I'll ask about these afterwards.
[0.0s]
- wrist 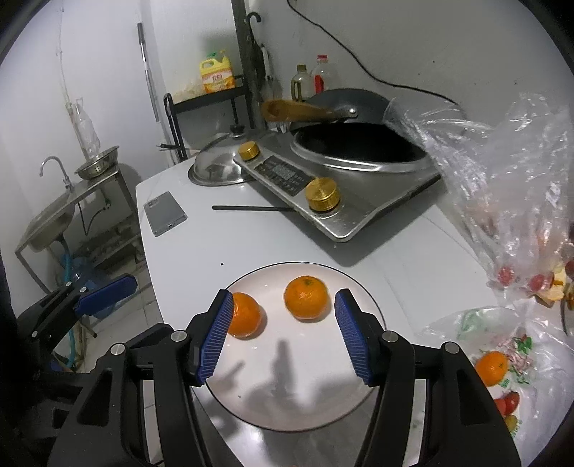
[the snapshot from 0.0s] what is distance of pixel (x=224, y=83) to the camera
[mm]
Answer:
791
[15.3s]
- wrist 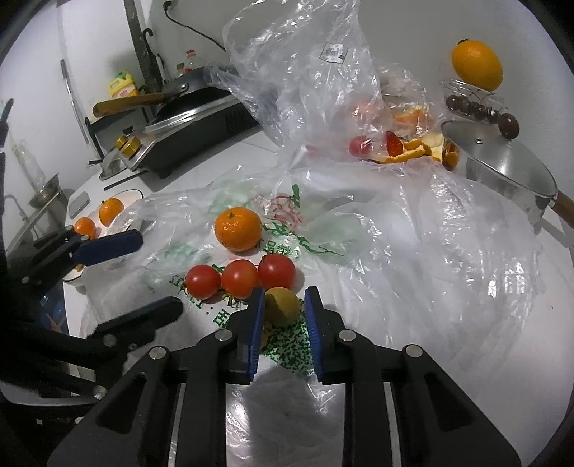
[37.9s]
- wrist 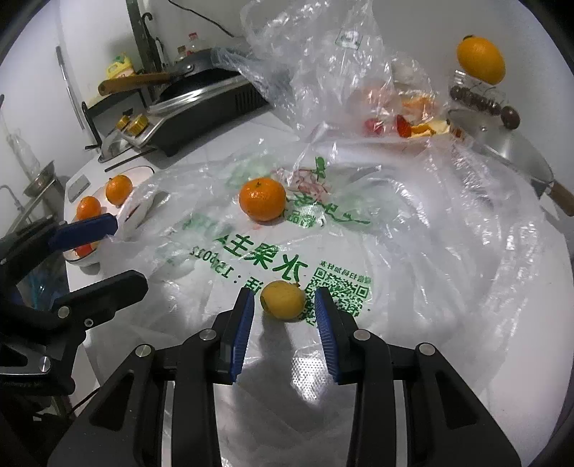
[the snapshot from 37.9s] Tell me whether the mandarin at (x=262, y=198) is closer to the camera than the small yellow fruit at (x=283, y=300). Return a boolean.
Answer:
false
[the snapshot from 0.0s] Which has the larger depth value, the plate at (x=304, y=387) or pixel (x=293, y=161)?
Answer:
pixel (x=293, y=161)
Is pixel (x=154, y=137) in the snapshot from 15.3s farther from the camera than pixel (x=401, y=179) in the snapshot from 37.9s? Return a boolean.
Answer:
true
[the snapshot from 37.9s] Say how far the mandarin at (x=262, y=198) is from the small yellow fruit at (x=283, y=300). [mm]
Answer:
87
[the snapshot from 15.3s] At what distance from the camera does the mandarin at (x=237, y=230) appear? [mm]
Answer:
176
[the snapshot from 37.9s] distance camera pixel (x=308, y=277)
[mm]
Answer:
156
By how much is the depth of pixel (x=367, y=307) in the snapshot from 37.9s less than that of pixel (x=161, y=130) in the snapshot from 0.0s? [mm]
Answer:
980
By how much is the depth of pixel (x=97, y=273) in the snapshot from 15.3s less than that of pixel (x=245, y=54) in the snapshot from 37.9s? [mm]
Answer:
153
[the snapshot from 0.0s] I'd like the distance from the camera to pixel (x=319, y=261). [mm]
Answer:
289
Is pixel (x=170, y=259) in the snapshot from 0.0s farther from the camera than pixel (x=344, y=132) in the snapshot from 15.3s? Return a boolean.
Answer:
true
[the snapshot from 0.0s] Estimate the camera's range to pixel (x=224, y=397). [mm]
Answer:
149
